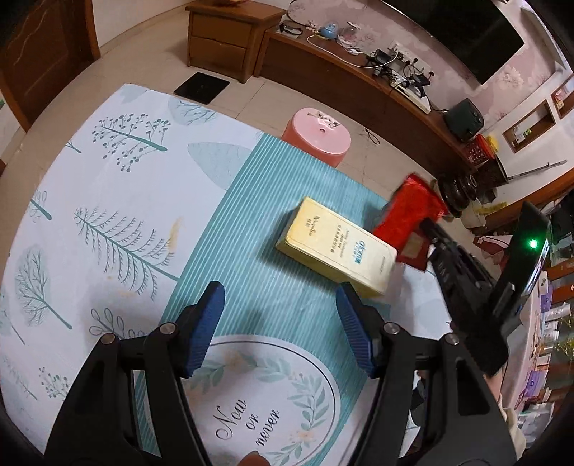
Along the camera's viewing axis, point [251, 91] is 1.202 meters out.
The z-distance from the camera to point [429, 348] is 0.066 meters.
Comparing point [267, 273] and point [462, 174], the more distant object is point [462, 174].
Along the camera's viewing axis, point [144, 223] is 0.197 meters out.
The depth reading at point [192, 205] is 0.217 meters.
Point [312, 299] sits 0.222 meters from the camera.
